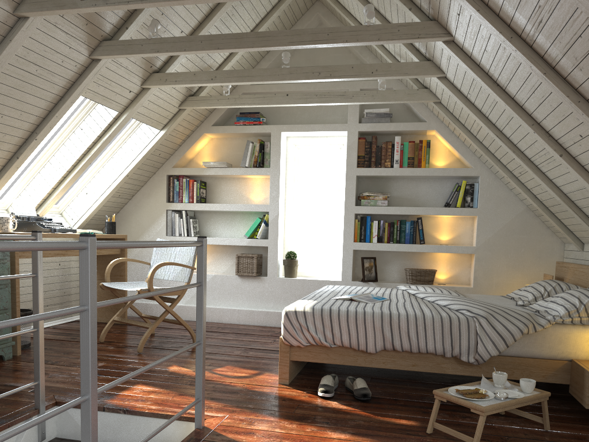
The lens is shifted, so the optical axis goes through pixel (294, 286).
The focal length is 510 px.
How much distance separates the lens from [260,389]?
108 inches

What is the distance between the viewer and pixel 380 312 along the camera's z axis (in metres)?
2.69

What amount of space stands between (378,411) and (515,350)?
78 cm

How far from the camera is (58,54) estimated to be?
2878 millimetres

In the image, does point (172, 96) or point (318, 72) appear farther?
point (172, 96)

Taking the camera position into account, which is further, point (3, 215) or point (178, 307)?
point (178, 307)

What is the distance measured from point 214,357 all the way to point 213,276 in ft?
5.01

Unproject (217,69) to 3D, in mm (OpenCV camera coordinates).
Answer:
(-632, -1790, 4166)

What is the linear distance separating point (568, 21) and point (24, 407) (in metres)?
2.71

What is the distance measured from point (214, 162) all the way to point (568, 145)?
3.08m

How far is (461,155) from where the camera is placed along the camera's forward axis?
14.0ft

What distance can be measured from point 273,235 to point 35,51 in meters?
2.42

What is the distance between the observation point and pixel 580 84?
194 centimetres

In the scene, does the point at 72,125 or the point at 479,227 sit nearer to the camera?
the point at 72,125

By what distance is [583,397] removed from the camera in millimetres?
2337

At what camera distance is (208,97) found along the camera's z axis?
415 centimetres

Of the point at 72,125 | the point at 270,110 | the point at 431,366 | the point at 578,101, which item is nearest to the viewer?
the point at 578,101

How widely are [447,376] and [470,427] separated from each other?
88 centimetres

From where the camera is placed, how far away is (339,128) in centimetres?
446

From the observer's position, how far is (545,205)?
3699 millimetres

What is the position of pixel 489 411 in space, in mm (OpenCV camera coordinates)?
(777, 495, 2012)

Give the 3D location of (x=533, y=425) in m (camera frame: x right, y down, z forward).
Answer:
(1.11, 0.64, 2.34)

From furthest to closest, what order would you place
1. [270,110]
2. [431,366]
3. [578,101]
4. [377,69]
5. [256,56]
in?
[270,110] → [256,56] → [377,69] → [431,366] → [578,101]
